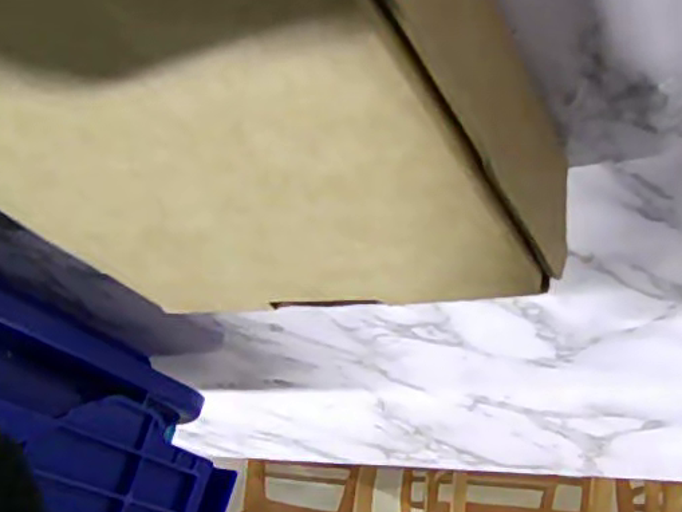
> From the camera, how far is the surface at [303, 504] (mm)? No need to be exact. Tell me briefly.
746 mm.
> what depth is the surface at [429, 81] at
Use mm. No need to be exact. Tell me briefly.
The depth is 98 mm.
> Could you check which is nearer to the camera, the surface at [292, 312] or the surface at [405, 103]? Tell me briefly.
The surface at [405, 103] is closer to the camera.
